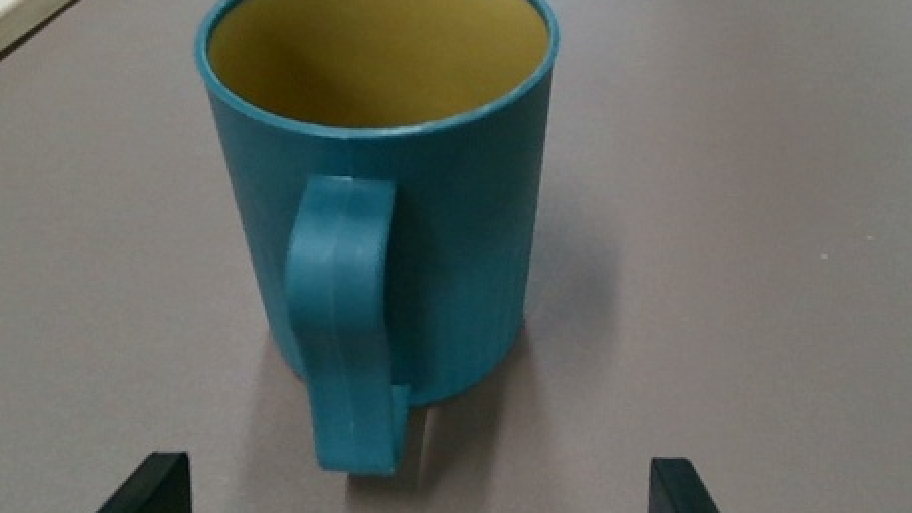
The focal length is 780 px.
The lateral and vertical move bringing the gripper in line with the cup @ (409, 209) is zero inches to the left and two inches up.
